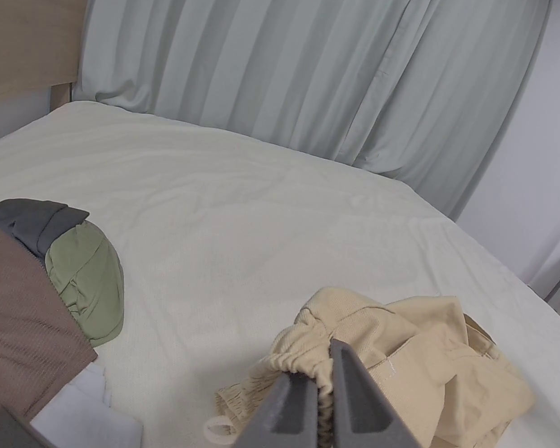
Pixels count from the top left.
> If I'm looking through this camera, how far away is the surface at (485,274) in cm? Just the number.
59.1
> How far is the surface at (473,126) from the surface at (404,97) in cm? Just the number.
72.3
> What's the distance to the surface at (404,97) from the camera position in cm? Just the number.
112.5
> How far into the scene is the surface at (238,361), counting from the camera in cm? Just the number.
23.0
